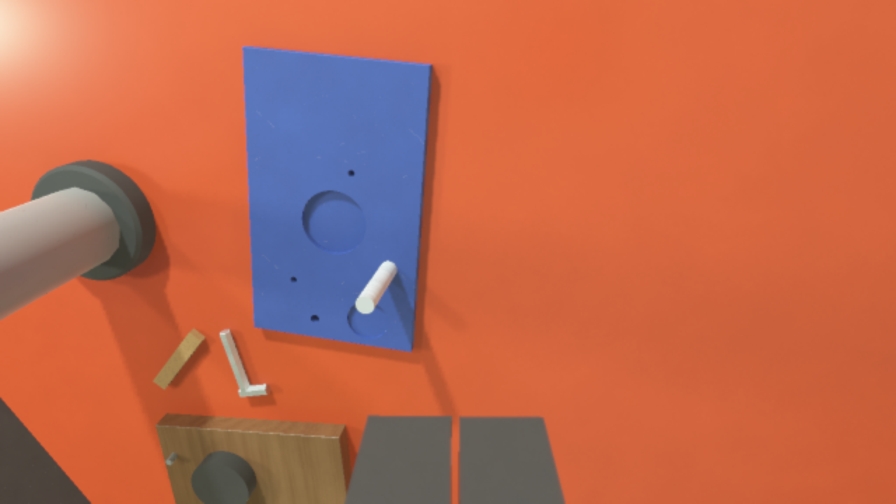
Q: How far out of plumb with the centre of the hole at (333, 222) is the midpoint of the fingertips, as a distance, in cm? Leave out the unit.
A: 15.4
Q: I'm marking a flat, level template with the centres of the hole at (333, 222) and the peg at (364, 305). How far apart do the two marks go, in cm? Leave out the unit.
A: 5.0
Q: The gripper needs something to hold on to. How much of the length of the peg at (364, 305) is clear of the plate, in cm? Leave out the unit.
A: 5.9
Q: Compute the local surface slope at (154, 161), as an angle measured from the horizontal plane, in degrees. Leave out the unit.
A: 0
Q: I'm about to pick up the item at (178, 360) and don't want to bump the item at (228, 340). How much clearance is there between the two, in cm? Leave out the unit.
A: 1.7
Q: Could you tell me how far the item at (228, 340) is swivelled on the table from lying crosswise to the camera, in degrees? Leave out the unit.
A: 78
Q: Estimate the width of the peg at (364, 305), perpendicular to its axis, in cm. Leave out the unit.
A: 1.2
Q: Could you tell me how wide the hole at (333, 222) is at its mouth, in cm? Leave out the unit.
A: 4.7
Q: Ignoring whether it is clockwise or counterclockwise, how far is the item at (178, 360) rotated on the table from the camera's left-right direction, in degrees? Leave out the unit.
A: 50
